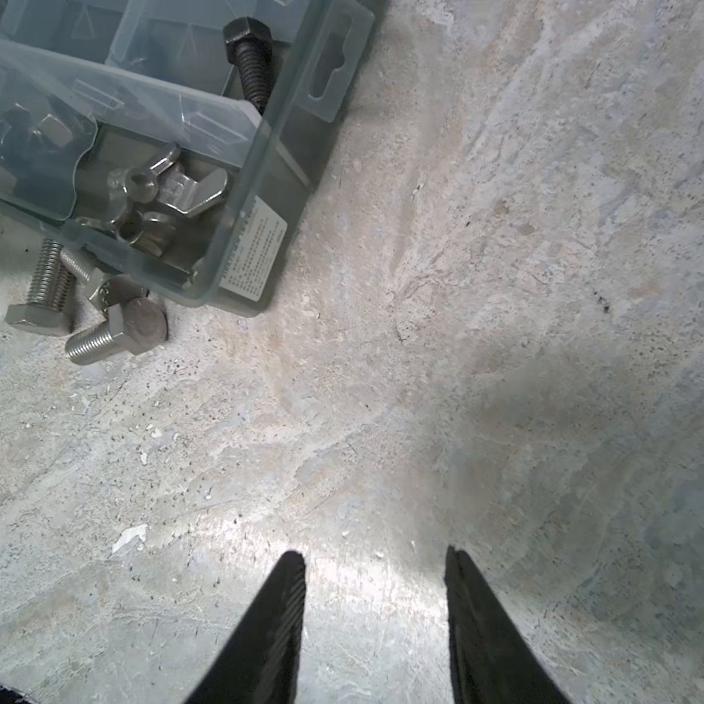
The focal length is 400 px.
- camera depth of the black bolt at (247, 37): 183 mm
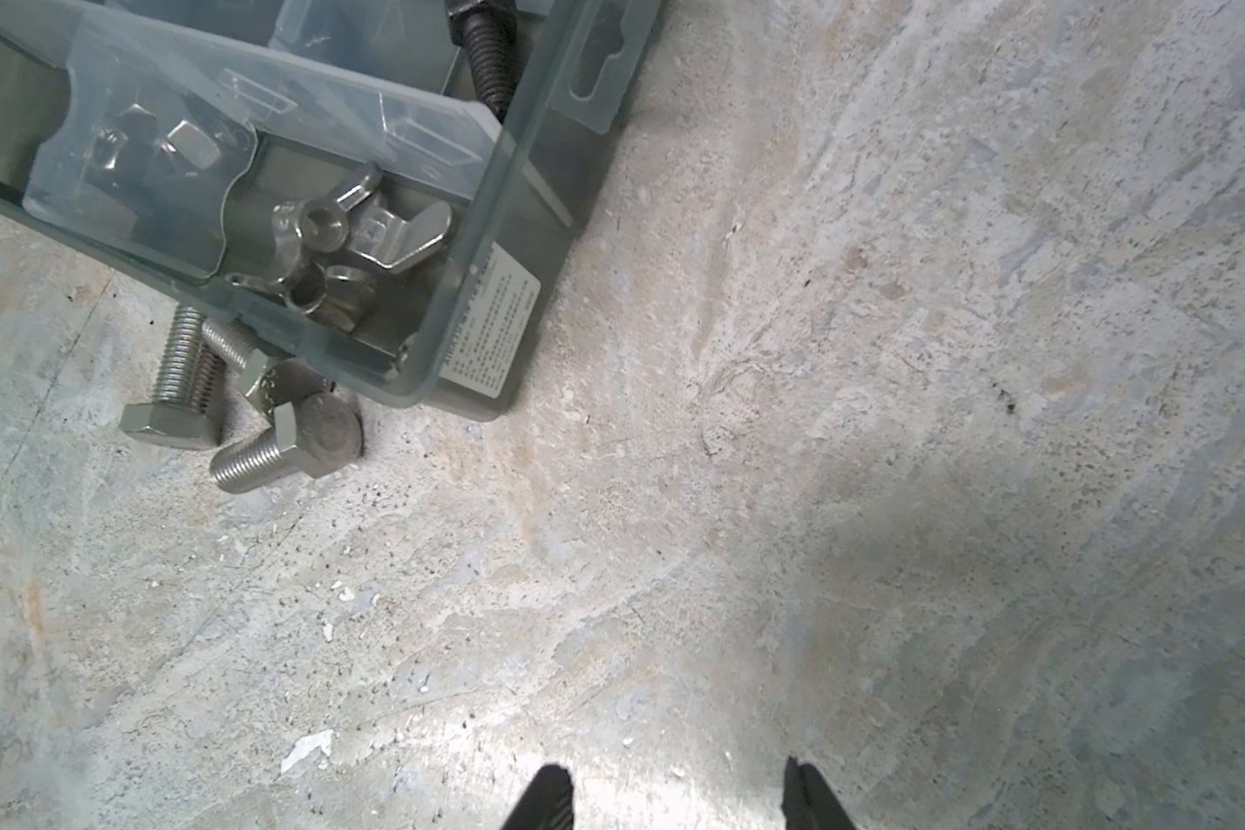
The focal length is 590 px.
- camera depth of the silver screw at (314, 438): 182 mm
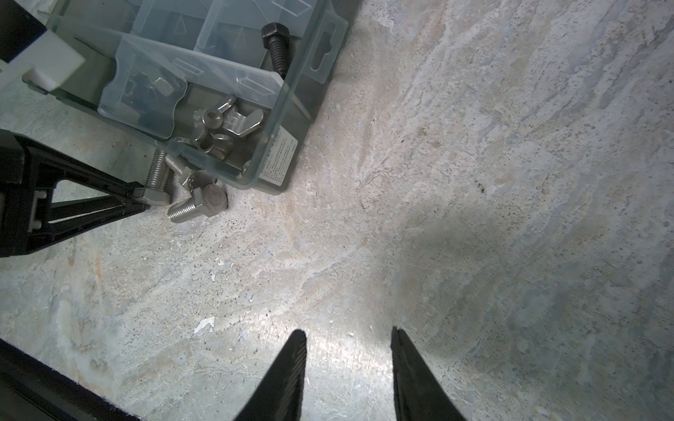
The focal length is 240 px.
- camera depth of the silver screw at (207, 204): 185 mm
